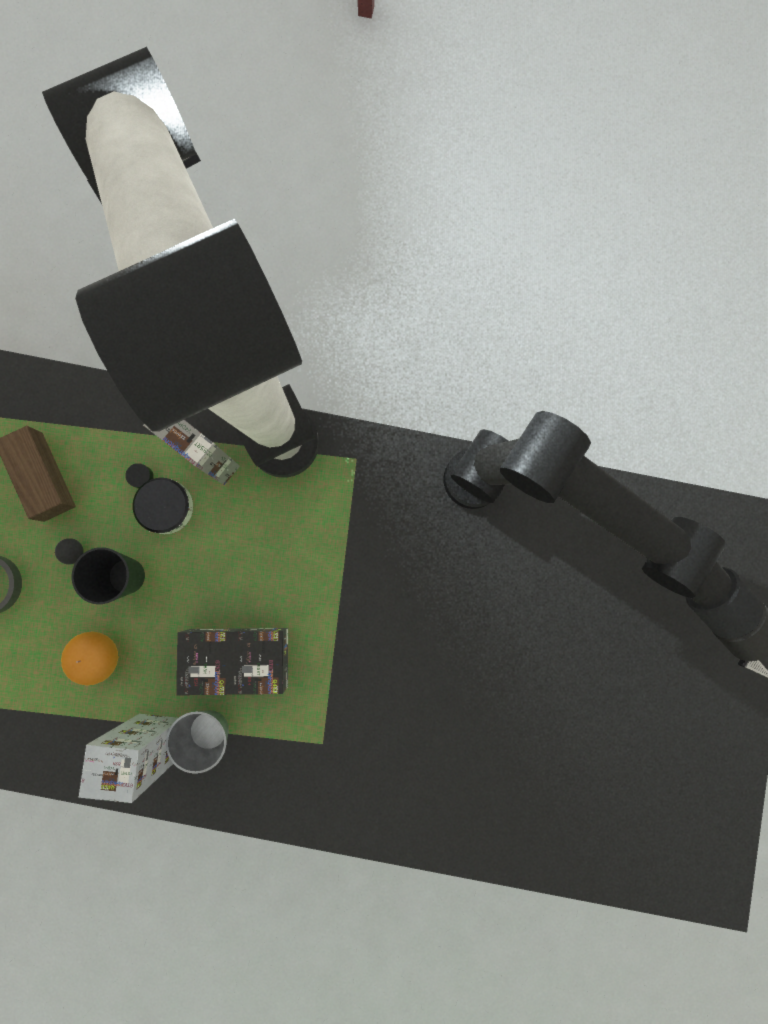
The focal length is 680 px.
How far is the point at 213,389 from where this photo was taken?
36.8cm

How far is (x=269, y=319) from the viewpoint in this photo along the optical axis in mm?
351

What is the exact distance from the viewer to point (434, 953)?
69.84 inches

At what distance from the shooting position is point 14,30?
199.7cm

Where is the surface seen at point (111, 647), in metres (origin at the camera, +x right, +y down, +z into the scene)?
(-0.400, 0.199, 1.006)

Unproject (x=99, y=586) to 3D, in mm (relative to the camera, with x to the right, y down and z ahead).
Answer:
(-422, 110, 1015)

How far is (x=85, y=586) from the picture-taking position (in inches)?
38.50

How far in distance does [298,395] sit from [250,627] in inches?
39.00

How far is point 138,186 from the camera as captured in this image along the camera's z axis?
1.416ft

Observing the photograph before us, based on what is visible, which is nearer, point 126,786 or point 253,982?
point 126,786

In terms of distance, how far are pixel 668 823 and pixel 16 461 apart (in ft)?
3.69

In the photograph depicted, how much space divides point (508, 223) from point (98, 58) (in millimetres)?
1287

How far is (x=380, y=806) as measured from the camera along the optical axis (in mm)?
1036

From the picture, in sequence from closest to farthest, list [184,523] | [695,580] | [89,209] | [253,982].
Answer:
[695,580]
[184,523]
[253,982]
[89,209]

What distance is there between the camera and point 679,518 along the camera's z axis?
859mm

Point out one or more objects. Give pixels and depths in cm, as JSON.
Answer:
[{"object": "cup", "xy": [197, 741], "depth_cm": 103.5}]

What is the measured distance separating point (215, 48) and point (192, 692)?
6.315ft

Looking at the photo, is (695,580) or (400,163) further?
(400,163)
